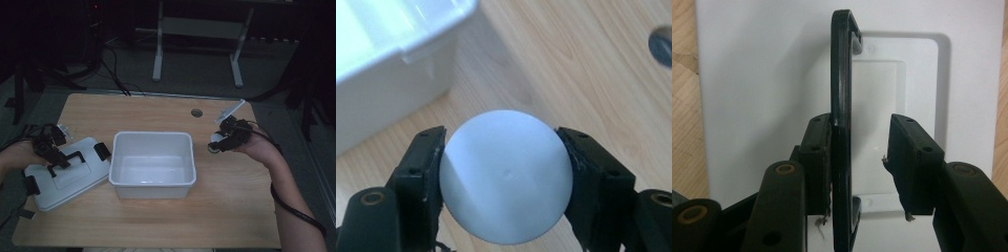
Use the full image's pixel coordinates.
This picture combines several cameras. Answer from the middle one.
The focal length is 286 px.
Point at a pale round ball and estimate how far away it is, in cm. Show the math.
Position in the image: (506, 176)
Edge pixels: (506, 110), (506, 244)
Size in pixels = 244 - 110 = 134 px
True size: about 4.0 cm
Distance from the camera = focal length * true size / size in pixels = 286 * 4.0 / 134 = 8.5 cm
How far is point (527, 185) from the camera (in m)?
0.08
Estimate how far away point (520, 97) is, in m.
0.27
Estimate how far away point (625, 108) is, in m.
0.28
